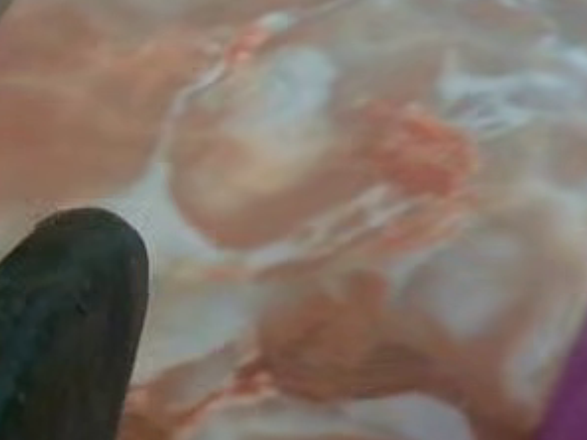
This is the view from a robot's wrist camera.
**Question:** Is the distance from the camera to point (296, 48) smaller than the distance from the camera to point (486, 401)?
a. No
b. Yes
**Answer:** a

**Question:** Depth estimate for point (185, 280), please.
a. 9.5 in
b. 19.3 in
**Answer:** a

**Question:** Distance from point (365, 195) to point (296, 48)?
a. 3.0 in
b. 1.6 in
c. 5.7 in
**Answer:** a

